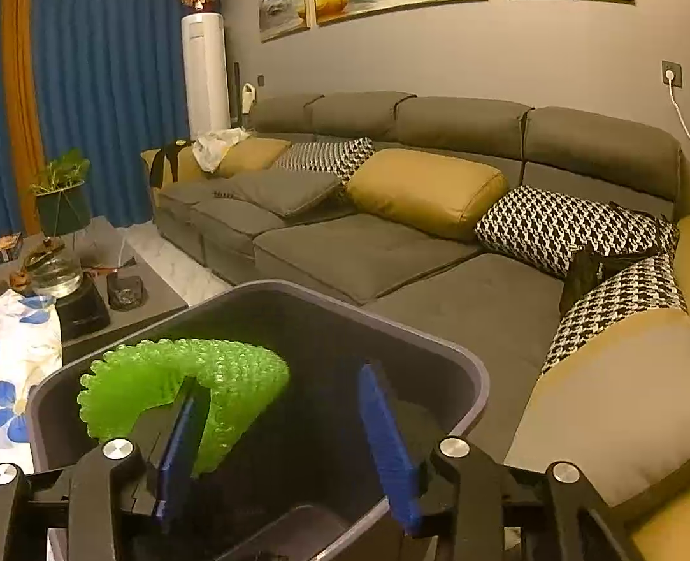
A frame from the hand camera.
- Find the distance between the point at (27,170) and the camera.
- 2.18 m
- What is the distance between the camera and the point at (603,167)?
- 1.15 m
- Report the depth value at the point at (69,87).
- 2.21 m
